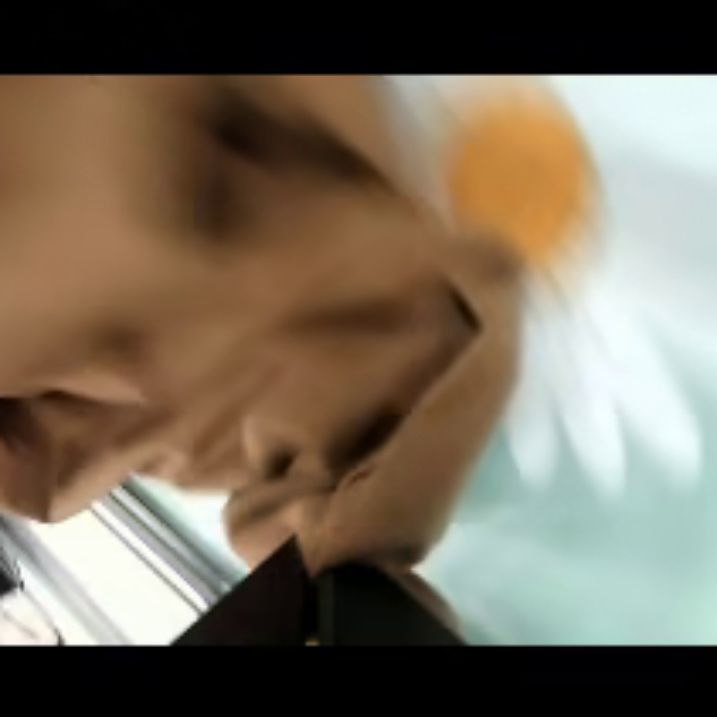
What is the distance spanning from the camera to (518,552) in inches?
8.53

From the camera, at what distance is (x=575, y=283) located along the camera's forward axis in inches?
6.75

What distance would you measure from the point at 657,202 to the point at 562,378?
0.048 meters

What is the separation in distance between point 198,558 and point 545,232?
0.250 meters

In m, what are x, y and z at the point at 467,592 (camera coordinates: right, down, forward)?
(0.034, 0.072, 0.239)

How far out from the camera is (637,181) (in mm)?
153

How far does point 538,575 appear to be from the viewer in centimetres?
21.5

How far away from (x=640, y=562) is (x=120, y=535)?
305 millimetres

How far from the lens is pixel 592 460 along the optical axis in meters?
0.187

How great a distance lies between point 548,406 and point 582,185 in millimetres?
54

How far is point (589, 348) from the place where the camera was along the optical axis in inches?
6.91

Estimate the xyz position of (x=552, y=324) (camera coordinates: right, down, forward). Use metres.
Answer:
(0.044, -0.008, 0.180)

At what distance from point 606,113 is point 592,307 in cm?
4.0

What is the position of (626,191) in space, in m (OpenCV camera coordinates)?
(0.051, -0.032, 0.155)

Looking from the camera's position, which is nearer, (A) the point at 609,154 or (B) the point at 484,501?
(A) the point at 609,154

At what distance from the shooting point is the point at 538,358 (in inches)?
7.32

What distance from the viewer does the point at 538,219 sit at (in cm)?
17.1

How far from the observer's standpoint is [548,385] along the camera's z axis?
18.7 centimetres
